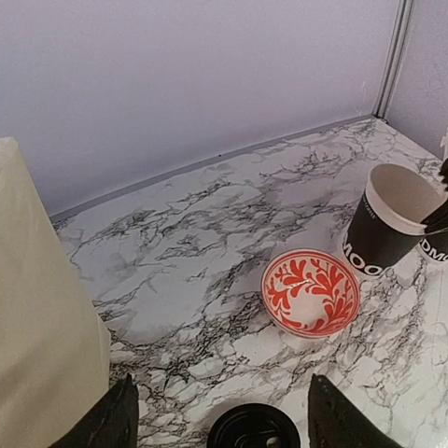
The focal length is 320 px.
the lid @ (254,425) left/right of gripper	Right.
lateral move to align with the cream bag @ (13,340)	Left: 4 in.
the black paper cup @ (386,228) separation from fingertips	9 in.
forward gap from fingertips along the gripper's axis to the lid @ (254,425)	4 in.
